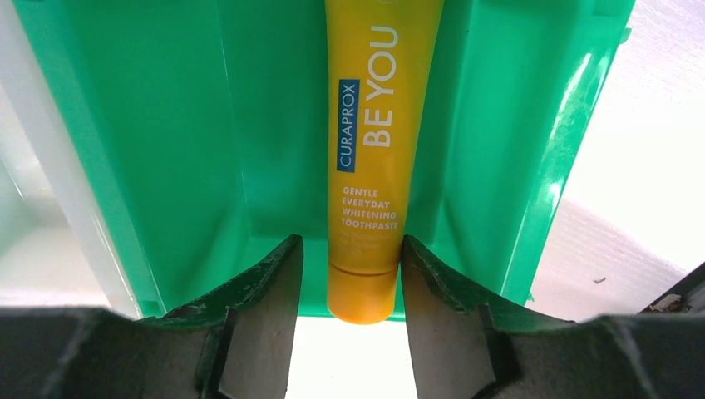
**Question:** What's the 3D distance the point at (634, 159) to the point at (672, 321) in cm?
**Answer:** 16.6

**Question:** Find the depth of the point at (634, 159). In cm, please.
**Answer:** 16.3

**Question:** How far is the point at (509, 282) from where the picture was taken in cm?
**Answer:** 10.5

**Question:** depth from camera for the point at (672, 321)
In cm, please.
**Answer:** 3.3

**Question:** What is the distance between the camera and the point at (153, 77) in cm?
**Answer:** 10.2

**Question:** Depth reading at the point at (361, 101) in cm?
**Answer:** 10.7

